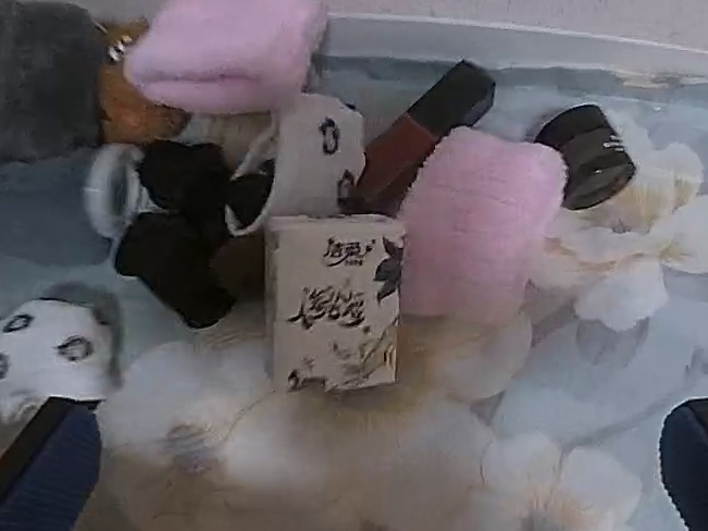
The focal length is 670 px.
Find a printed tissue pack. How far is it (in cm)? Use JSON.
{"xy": [338, 307], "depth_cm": 23.3}
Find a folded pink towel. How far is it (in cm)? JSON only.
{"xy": [230, 51], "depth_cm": 24.5}
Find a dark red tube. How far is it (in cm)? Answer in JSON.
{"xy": [425, 133], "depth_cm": 28.7}
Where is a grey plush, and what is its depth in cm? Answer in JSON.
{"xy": [17, 84], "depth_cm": 24.0}
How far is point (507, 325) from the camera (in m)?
0.268
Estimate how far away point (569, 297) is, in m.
0.271
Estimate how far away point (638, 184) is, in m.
0.288
